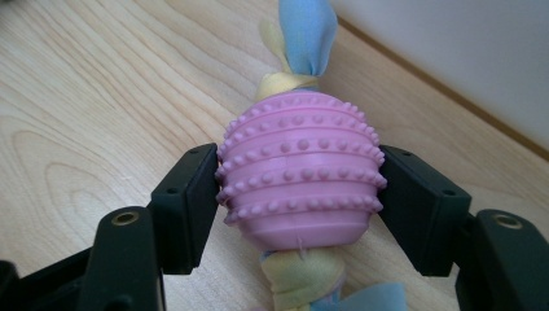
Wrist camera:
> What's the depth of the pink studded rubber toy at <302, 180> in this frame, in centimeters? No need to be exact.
7
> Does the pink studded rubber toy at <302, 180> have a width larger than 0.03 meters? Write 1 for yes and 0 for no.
1
